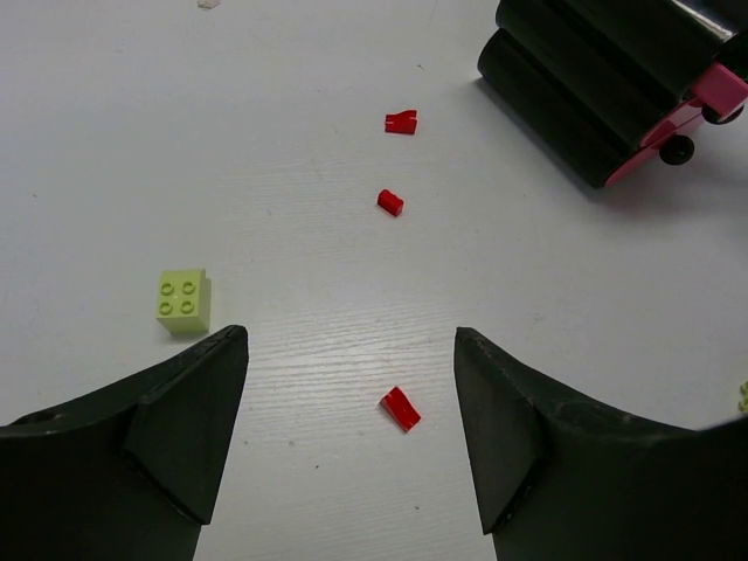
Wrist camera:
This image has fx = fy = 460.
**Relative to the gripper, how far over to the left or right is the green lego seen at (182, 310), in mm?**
That's 134 mm left.

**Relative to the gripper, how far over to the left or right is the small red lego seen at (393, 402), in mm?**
That's 27 mm right.

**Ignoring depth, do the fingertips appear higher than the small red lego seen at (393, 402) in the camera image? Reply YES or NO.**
YES.

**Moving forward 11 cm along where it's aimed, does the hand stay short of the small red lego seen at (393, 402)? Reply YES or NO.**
NO

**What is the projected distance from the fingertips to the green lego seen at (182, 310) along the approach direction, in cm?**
Approximately 12.2 cm.

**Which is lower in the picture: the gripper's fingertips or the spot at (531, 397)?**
In the picture, the spot at (531, 397) appears lower than the gripper's fingertips.

